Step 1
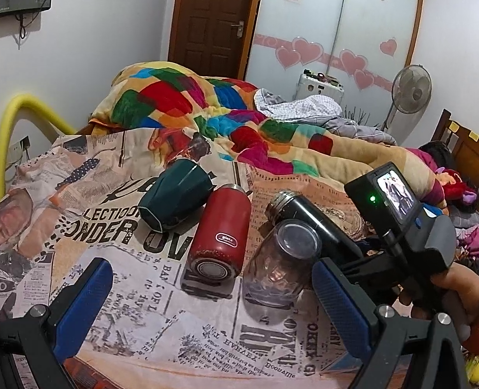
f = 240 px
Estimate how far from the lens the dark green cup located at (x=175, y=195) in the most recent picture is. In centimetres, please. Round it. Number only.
28
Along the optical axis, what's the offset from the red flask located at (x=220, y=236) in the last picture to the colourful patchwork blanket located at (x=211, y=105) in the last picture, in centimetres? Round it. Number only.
64
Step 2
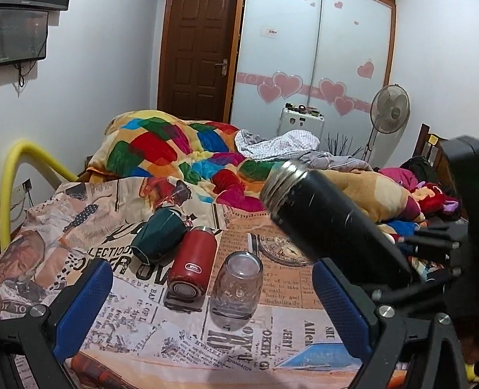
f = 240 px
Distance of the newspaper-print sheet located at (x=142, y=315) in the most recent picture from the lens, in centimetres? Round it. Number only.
29
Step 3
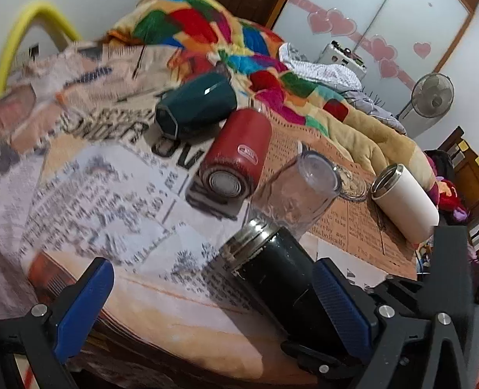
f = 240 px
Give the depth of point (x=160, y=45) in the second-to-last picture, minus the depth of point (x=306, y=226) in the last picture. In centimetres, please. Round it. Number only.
207
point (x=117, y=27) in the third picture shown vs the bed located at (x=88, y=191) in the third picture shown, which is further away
point (x=117, y=27) in the third picture shown
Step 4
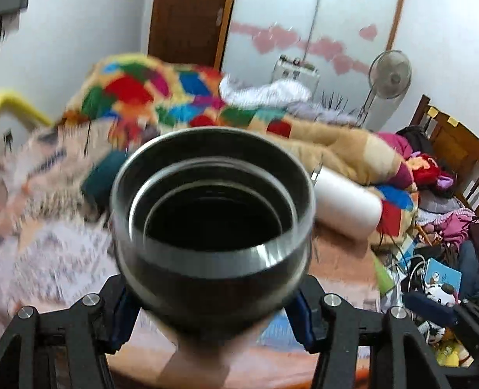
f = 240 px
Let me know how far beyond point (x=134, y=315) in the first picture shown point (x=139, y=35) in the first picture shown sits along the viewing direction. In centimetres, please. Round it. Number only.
152
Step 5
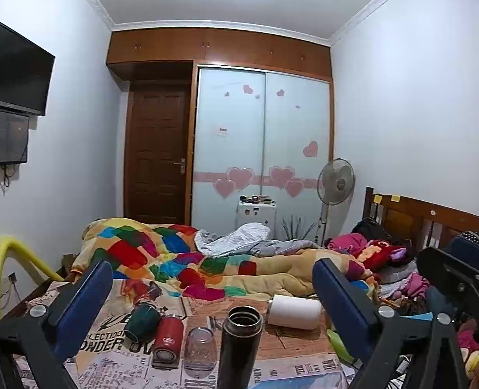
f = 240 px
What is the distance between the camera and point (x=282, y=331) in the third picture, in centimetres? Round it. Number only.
20
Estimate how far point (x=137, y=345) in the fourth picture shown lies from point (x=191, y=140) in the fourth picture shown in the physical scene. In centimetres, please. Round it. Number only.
24
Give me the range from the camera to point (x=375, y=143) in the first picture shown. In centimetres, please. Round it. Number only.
77
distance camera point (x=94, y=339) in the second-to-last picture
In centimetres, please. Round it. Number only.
5
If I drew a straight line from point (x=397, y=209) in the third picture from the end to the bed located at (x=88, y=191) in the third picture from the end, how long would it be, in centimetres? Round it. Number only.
43
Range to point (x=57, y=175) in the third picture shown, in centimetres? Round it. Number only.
21
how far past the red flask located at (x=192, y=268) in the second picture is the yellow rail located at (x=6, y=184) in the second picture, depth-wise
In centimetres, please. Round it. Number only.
43
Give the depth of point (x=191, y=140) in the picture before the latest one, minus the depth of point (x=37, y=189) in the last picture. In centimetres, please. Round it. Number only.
-109
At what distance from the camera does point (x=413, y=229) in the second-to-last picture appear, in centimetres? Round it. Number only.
79
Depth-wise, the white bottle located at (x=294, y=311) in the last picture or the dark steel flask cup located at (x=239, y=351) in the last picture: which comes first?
dark steel flask cup
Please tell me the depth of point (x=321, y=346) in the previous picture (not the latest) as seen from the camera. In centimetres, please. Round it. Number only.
7
